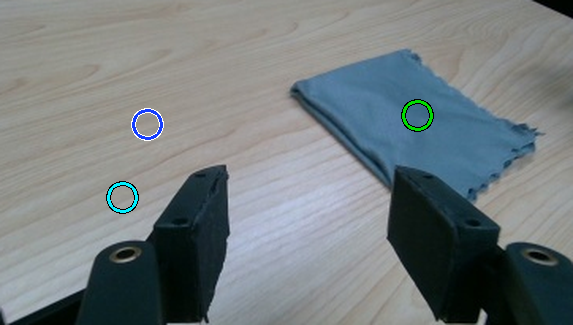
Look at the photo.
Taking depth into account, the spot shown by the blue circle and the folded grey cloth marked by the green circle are 0.175 m apart.
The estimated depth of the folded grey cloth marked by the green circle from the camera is 0.240 m.
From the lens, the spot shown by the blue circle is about 0.195 m away.
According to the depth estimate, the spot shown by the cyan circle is 0.160 m from the camera.
